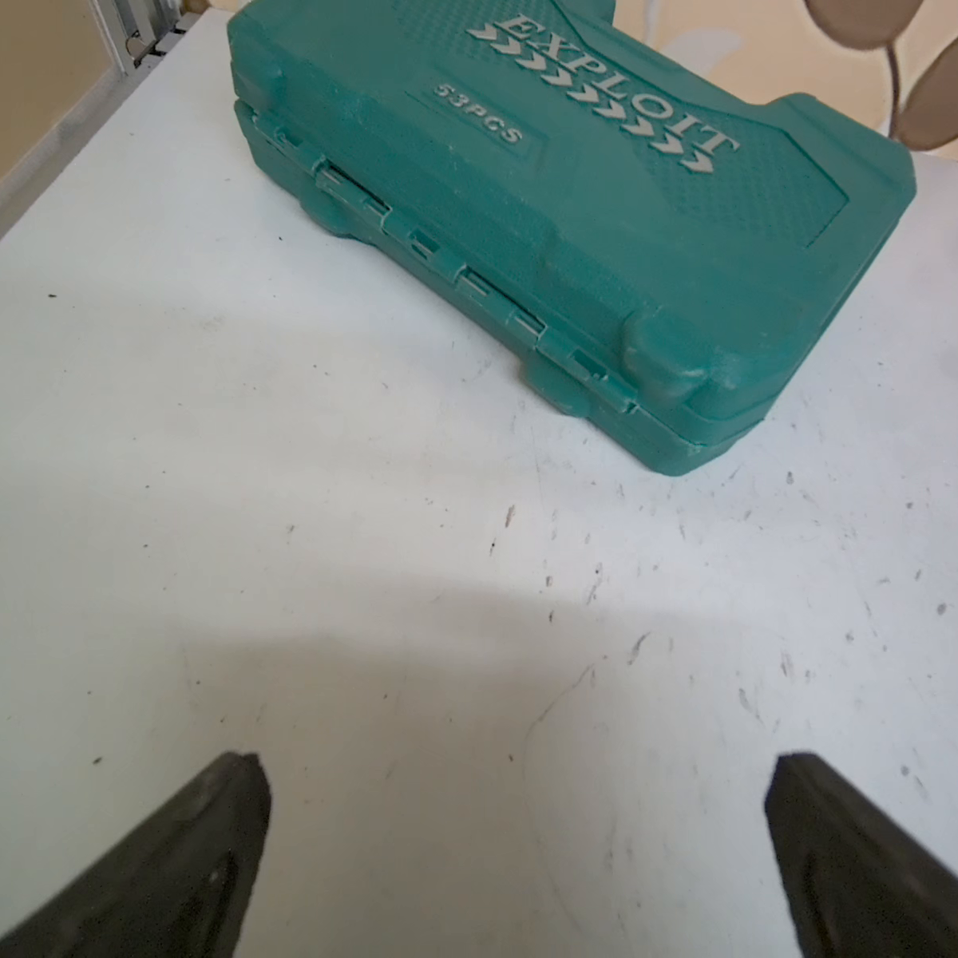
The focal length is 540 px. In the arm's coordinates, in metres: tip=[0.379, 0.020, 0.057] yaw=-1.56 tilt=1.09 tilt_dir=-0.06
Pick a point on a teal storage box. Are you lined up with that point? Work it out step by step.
Teal storage box: pixel (647, 224)
Going straight down, the gripper lands at: (493, 804)
Error right in the picture ≈ 0.039 m
Error up in the picture ≈ 0.147 m
Picture right, in the arm's axes = (cos(yaw), sin(yaw)) = (cos(-1.56), sin(-1.56)) = (0.011, -1.000)
Picture up, in the arm's axes = (-sin(yaw), cos(yaw)) = (1.000, 0.011)
Move = error right * picture right + error up * picture up = 0.039 * (0.011, -1.000) + 0.147 * (1.000, 0.011) = (0.147, -0.037) m
New position = tip + move = (0.379, 0.020) + (0.147, -0.037) = (0.526, -0.017) m
Length of the move = sqrt(0.147^2 + (-0.037)^2) = 0.152 m
Lined up (within 0.02 m)? 0.152 >= 0.02, so no
